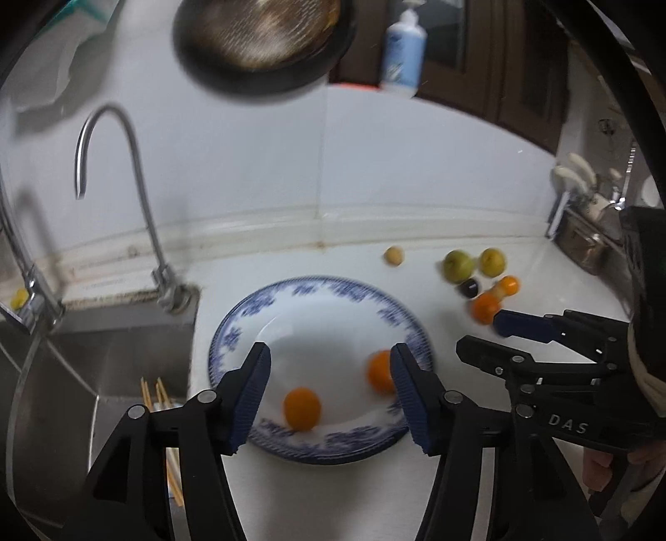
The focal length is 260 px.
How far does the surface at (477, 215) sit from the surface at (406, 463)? 19.0 in.
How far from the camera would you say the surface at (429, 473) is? 6.0 in.
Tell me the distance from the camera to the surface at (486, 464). 5.9 in.
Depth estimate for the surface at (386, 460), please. 6.5 in.
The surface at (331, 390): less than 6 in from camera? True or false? False.
